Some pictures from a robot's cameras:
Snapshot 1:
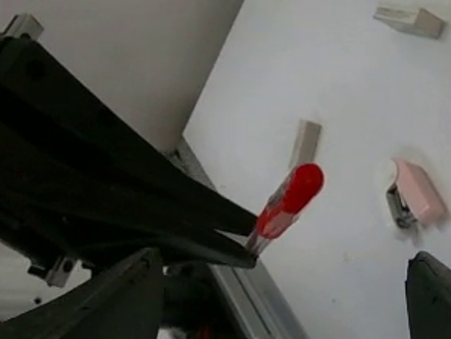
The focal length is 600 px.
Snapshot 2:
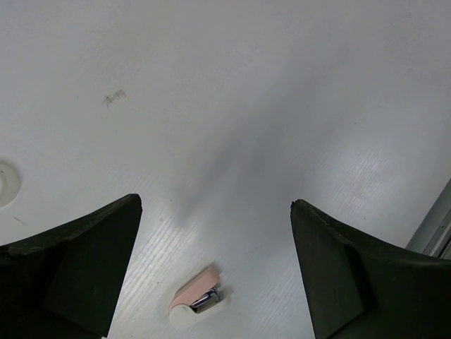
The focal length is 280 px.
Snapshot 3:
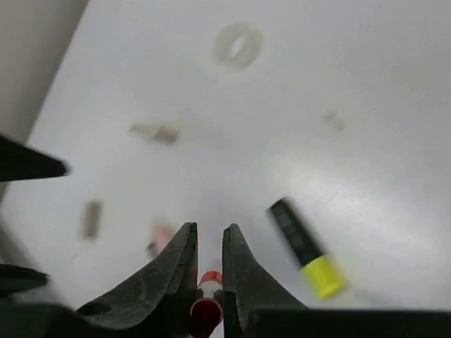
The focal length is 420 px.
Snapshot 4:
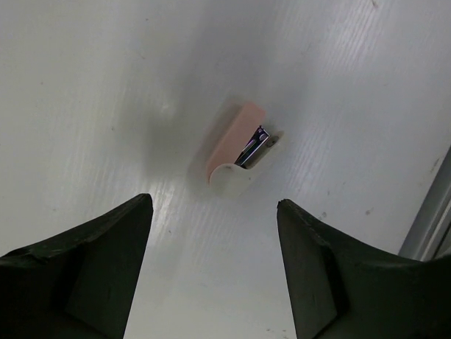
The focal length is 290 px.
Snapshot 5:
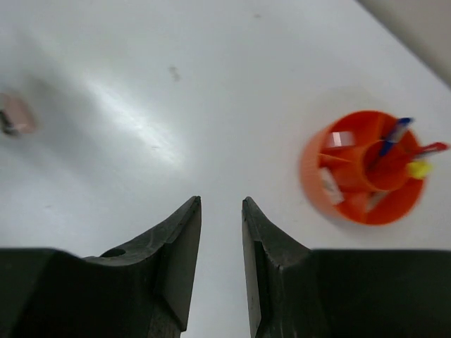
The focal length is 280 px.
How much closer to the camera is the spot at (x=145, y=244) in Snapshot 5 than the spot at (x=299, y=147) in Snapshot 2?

24.6 cm

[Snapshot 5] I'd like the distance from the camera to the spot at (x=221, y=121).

Approx. 43.3 cm

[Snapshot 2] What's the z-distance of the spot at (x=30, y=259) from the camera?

Approx. 6.8 cm

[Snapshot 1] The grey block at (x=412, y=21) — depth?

Approx. 47.1 cm

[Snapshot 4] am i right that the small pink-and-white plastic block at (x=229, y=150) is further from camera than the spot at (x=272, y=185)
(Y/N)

N

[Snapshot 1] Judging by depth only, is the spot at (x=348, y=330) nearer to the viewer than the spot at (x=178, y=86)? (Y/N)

Y

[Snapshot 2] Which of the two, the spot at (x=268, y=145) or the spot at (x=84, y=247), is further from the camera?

The spot at (x=268, y=145)

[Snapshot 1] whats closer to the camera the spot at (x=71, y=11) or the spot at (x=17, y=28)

The spot at (x=17, y=28)

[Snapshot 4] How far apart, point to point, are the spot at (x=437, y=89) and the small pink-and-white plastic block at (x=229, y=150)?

Approx. 17.3 cm

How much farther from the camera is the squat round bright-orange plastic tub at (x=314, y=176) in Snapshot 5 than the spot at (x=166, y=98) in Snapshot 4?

14.8 cm

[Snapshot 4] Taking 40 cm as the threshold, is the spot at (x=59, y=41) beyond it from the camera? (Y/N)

N

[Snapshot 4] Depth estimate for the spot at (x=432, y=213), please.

Approx. 25.1 cm

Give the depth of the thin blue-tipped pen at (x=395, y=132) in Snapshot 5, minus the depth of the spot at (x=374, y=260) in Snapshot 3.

-5.6 cm

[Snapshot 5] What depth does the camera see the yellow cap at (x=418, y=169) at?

Approx. 34.6 cm

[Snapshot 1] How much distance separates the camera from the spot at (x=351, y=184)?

Approx. 53.5 cm

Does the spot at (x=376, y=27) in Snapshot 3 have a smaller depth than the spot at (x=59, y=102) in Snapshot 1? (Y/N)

N

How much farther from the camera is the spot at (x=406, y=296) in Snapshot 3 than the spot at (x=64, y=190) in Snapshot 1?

10.9 cm

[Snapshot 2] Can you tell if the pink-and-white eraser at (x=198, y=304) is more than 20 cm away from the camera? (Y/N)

Y

